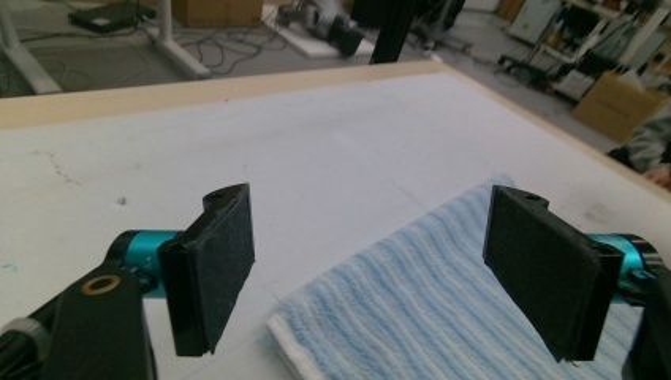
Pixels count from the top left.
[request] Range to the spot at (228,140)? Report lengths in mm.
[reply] About 280 mm from the camera.
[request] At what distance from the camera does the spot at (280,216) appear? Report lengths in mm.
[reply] Roughly 233 mm.
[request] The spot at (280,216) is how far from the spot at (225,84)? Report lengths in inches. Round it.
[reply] The distance is about 8 in.
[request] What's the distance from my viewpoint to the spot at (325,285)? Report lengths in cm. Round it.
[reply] Roughly 20 cm.
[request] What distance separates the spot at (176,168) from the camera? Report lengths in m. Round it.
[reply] It's roughly 0.24 m from the lens.
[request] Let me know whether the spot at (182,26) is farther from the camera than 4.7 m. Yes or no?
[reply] no
